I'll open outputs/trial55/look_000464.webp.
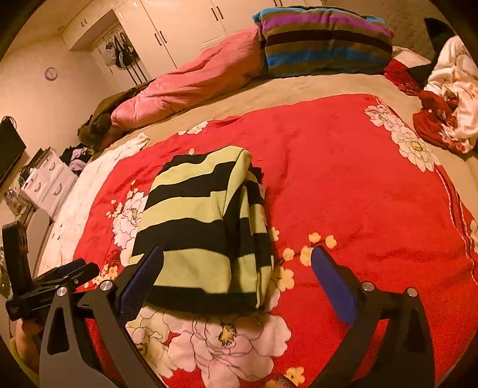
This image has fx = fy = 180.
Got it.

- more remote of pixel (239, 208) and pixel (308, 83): pixel (308, 83)
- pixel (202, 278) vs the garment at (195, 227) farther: garment at (195, 227)
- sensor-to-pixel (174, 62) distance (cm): 188
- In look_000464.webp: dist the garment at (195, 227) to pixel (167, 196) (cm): 9
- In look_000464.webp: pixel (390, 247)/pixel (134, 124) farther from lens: pixel (134, 124)
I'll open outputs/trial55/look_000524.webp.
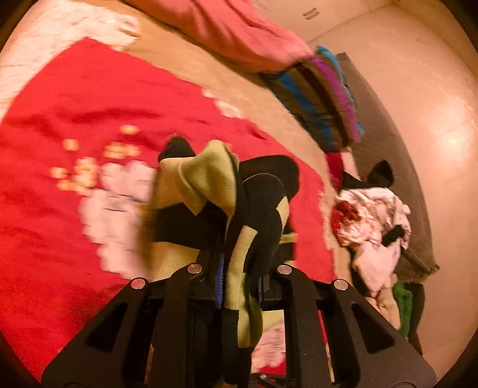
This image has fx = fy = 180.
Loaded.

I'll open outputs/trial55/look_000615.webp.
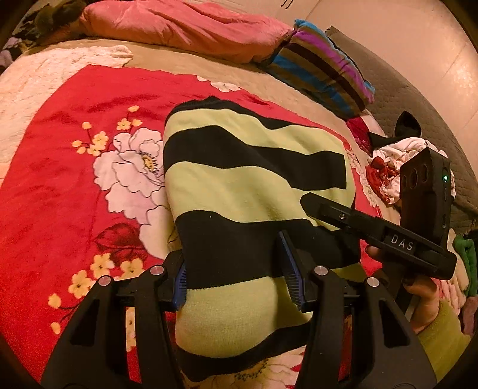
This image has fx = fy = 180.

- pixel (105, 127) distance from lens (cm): 22
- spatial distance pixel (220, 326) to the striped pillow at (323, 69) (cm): 93
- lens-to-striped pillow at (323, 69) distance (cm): 64
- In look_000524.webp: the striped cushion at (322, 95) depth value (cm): 69
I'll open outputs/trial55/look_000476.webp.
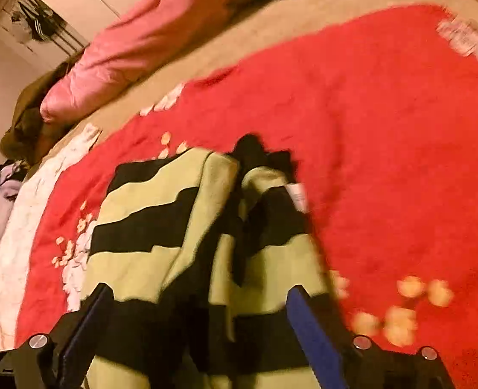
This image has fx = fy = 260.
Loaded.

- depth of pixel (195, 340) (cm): 12
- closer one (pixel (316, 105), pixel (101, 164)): pixel (316, 105)
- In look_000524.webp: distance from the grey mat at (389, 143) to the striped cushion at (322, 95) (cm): 88
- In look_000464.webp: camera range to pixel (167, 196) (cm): 26
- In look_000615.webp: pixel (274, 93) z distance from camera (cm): 58
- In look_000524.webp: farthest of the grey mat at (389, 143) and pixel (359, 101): pixel (359, 101)
